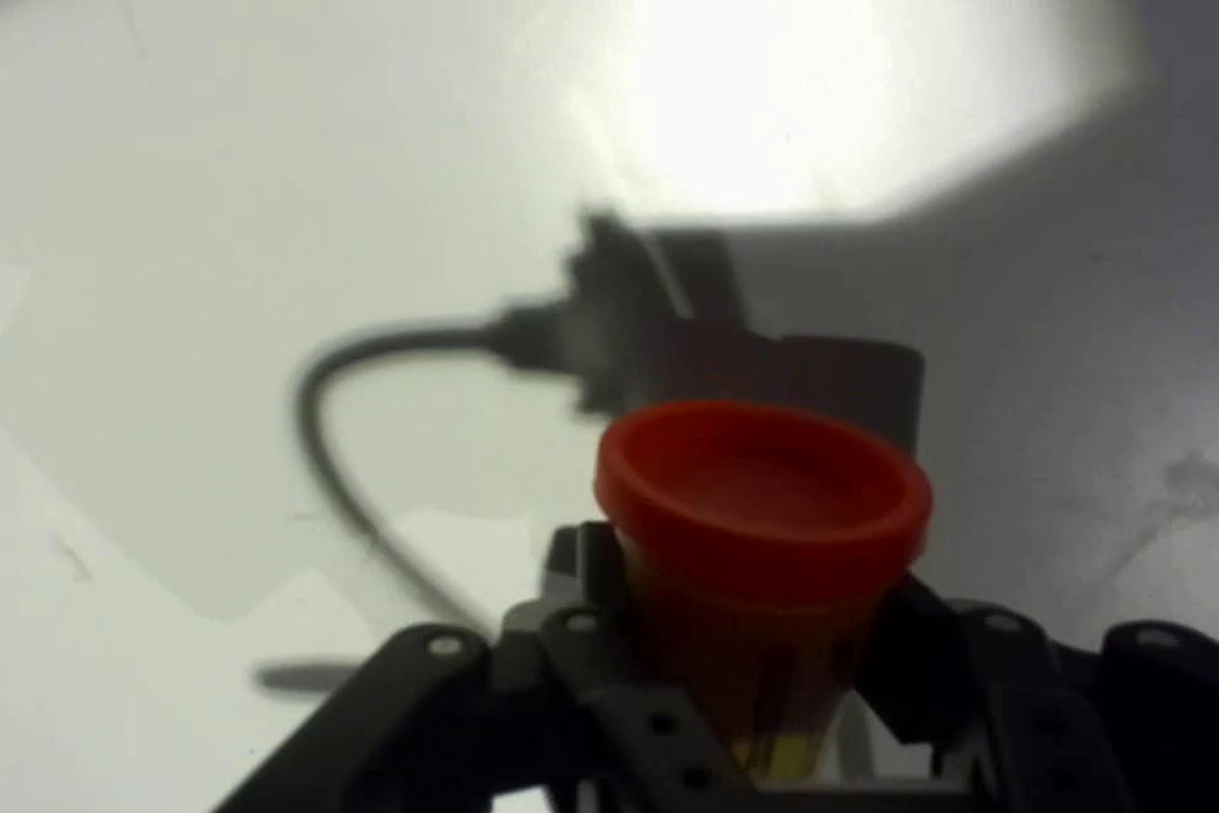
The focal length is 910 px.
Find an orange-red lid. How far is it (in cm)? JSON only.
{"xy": [767, 501], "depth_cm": 14.1}
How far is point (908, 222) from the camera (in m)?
0.170
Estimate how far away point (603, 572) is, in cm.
14.3
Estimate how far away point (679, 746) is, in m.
0.093
